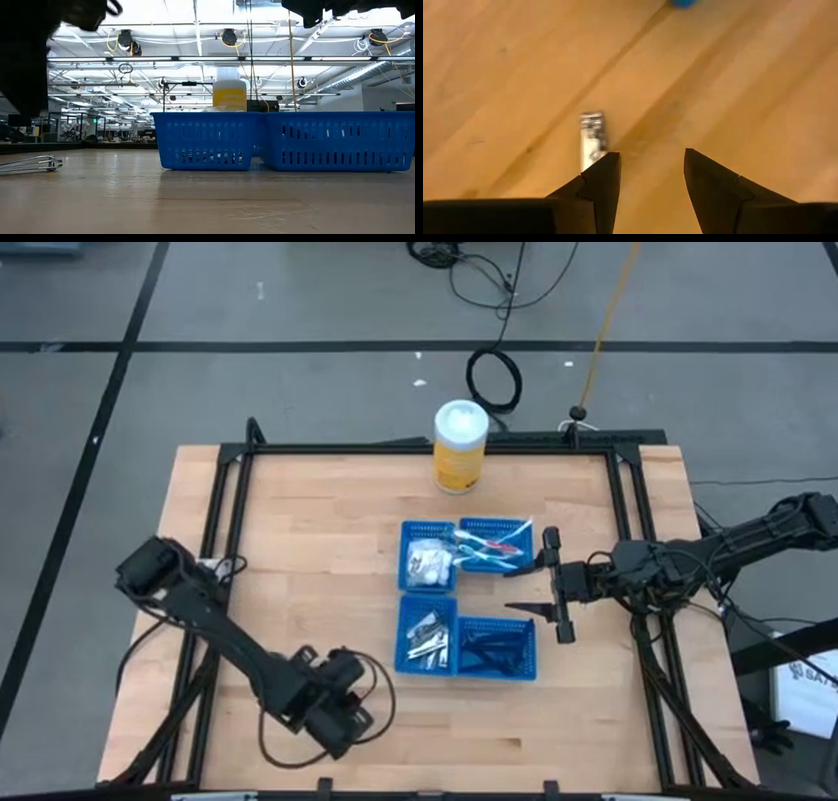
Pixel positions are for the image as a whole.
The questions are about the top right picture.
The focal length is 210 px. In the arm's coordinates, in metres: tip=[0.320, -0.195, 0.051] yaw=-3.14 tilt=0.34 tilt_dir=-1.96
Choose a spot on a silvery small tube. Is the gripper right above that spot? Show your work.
Silvery small tube: pixel (593, 137)
Spot straight below the gripper: (635, 140)
Offset right in the image ≈ -0.033 m
Offset up in the image ≈ 0.003 m
Image right, in the arm's axes = (cos(yaw), sin(yaw)) = (cos(-3.14), sin(-3.14)) = (-1.000, -0.002)
Image up, in the arm's axes = (-sin(yaw), cos(yaw)) = (0.002, -1.000)
Move = offset right * image right + offset up * image up = -0.033 * (-1.000, -0.002) + 0.003 * (0.002, -1.000) = (0.033, -0.003) m
Goal = tip + move = (0.320, -0.195) + (0.033, -0.003) = (0.353, -0.198) m
Length of the move = sqrt(0.033^2 + (-0.003)^2) = 0.033 m
Lined up (within 0.02 m)? 0.033 >= 0.02, so no
